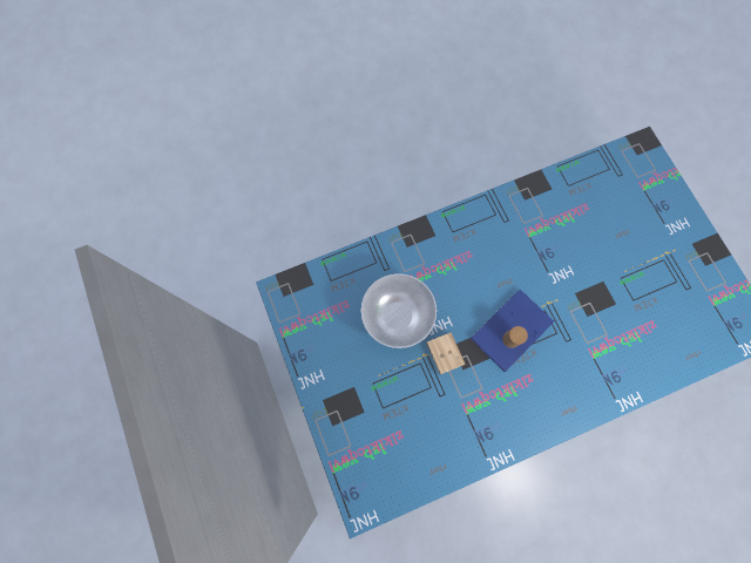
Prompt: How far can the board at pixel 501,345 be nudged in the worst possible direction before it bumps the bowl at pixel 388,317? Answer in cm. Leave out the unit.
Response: 10

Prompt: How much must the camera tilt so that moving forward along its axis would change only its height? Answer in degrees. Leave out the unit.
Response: 15

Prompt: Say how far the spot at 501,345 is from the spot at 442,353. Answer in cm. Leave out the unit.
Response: 14

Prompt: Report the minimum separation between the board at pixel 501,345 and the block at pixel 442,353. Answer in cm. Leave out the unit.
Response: 4

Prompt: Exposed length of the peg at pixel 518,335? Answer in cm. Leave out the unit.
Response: 6

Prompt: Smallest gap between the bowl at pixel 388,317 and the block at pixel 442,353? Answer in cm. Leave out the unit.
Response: 2

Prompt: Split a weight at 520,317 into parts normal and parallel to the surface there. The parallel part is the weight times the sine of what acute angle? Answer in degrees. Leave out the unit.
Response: 0

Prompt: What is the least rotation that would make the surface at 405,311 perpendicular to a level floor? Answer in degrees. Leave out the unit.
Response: 89

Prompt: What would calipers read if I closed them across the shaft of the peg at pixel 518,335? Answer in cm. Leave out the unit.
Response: 4

